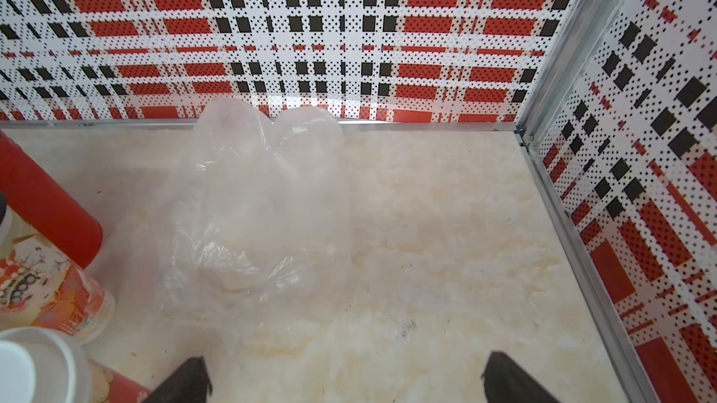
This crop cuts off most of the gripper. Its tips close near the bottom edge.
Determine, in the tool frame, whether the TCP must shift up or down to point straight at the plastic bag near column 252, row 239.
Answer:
down
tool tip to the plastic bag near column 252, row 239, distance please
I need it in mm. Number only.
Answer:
329
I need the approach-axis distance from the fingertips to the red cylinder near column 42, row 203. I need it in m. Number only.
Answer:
0.227
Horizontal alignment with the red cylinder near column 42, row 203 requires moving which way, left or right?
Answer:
left
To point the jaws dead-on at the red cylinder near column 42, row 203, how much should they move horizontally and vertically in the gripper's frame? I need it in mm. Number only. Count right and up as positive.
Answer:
-319, -58
